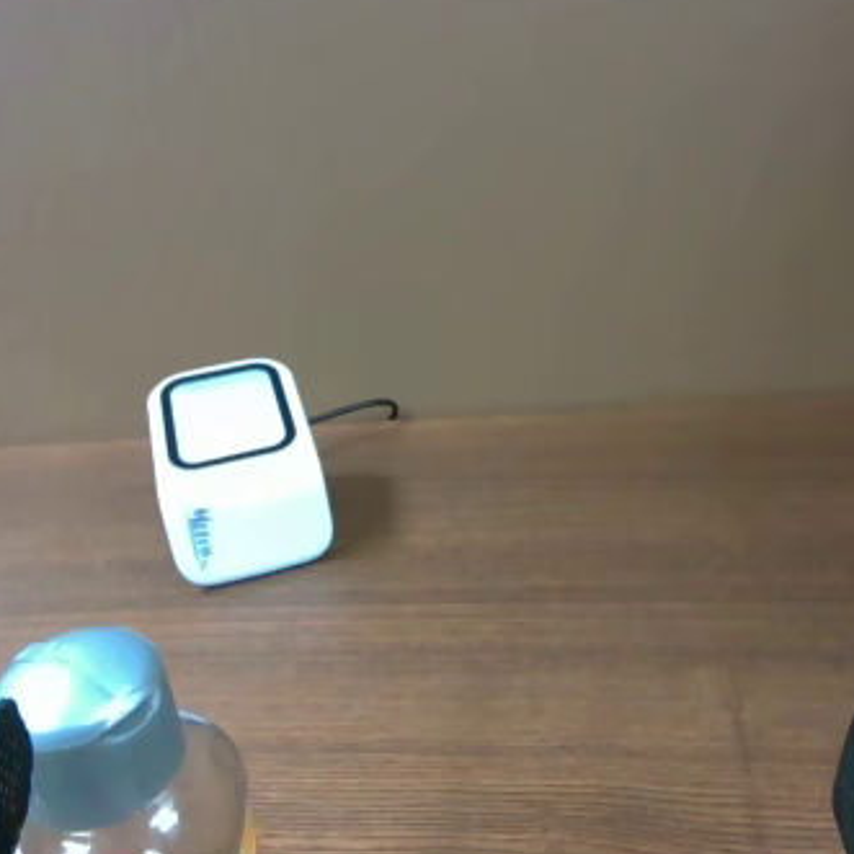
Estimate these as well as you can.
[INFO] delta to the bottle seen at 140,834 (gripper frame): left 54 mm, down 59 mm and forward 38 mm
